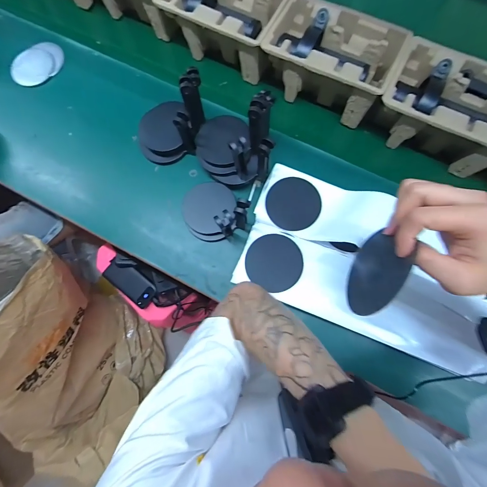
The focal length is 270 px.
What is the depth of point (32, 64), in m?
0.592
